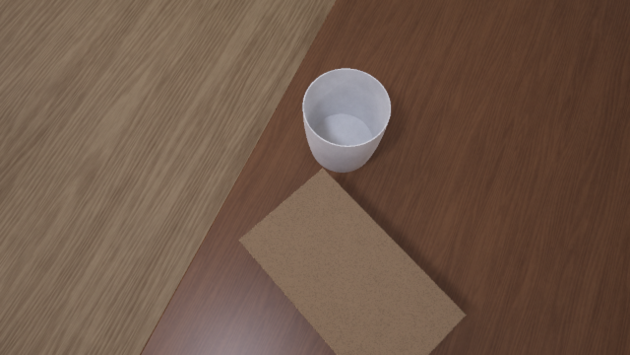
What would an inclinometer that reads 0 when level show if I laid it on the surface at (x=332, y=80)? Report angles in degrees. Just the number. 89
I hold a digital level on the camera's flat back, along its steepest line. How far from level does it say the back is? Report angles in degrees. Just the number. 20
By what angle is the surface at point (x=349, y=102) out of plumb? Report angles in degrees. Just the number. 6
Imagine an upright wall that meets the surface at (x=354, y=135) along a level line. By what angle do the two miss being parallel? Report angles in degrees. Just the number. 90
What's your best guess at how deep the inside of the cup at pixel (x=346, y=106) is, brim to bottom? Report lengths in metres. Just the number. 0.089
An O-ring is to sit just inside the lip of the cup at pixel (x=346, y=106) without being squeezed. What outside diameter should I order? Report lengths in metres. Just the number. 0.090
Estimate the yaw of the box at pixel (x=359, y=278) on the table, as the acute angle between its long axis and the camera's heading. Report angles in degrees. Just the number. 42
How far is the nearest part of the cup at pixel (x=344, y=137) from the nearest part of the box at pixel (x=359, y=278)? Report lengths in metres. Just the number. 0.020
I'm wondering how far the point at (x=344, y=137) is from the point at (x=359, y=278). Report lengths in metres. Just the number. 0.194
